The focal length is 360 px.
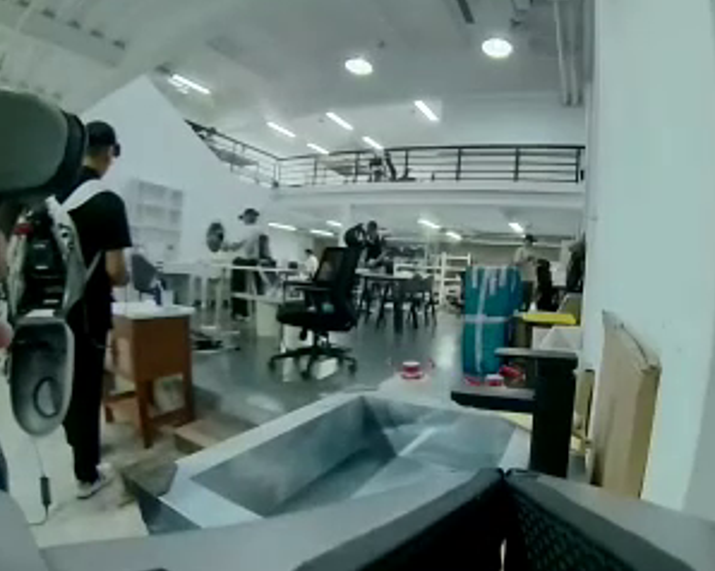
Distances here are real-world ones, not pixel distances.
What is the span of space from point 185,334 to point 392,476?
1971mm

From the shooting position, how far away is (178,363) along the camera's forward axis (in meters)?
2.23

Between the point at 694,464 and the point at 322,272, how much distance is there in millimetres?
3151

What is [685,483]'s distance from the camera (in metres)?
0.12

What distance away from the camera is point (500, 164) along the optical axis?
5474 millimetres

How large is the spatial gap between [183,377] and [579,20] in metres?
6.38

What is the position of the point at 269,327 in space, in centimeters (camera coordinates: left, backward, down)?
(90.1, -390.3, 42.2)

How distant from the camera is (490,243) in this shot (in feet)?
18.99

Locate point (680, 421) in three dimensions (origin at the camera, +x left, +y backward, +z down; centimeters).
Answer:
(-17.9, -14.4, 8.5)

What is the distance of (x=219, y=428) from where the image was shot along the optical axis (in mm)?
2077

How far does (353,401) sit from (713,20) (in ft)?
2.64

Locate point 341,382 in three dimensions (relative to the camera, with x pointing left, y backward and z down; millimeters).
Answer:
(139, -2842, 740)

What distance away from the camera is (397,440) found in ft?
2.45

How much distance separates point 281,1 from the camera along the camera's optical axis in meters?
2.07

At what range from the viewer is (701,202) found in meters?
0.14

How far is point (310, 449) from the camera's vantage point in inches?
26.07
